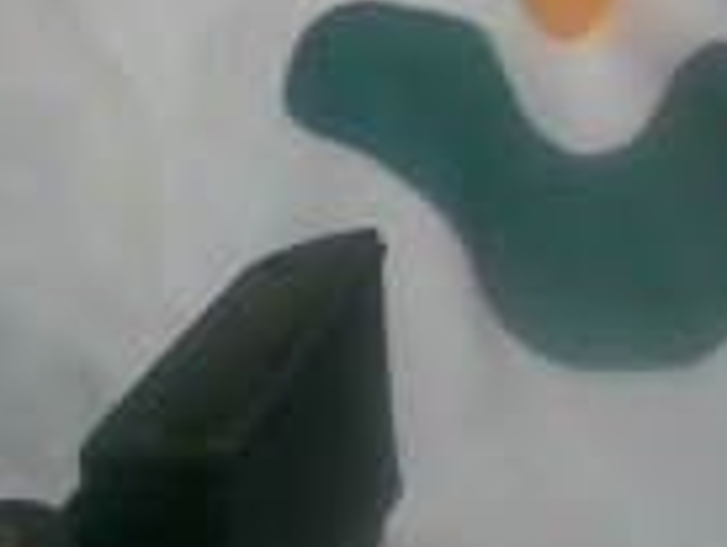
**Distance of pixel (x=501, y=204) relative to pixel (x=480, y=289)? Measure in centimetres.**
They're about 2.1 cm apart.

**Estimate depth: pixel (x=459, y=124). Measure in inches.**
I'd estimate 8.9 in.

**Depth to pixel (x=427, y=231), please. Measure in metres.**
The camera is 0.210 m from pixel (x=427, y=231).

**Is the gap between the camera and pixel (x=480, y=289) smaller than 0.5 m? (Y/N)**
Y.

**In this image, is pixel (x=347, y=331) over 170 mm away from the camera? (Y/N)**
N.

